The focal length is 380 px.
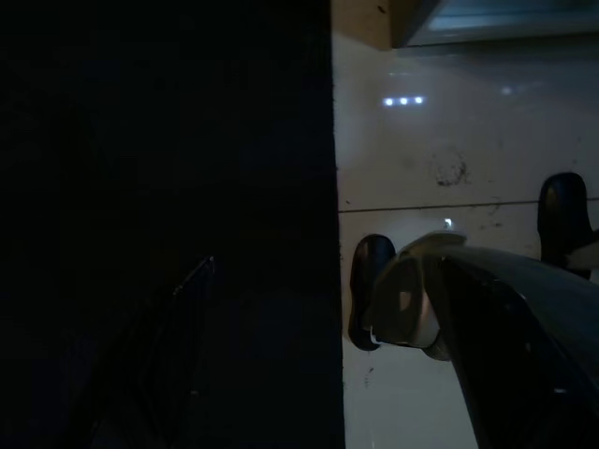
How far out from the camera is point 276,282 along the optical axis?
2.062ft

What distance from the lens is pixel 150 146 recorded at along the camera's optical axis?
603mm

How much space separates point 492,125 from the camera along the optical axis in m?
0.603

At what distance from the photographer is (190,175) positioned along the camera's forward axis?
23.93 inches

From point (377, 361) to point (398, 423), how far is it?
0.402 feet

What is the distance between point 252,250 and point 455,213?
341 millimetres

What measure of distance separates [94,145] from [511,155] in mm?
675

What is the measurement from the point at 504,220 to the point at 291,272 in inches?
14.28

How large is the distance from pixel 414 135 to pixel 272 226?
27.3cm

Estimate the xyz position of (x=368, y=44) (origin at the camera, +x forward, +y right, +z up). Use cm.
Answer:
(58.8, 10.6, 28.7)

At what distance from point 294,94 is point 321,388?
1.632 feet

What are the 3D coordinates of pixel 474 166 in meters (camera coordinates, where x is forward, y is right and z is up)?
(0.611, 0.284, 0.099)

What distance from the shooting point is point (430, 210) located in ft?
2.035

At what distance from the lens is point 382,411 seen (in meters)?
0.660

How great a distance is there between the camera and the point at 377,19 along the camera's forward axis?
0.584 m

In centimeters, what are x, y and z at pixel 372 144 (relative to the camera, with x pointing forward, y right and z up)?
(60.7, 11.7, 13.3)

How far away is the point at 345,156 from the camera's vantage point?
1.996 ft

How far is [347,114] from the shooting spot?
23.63 inches
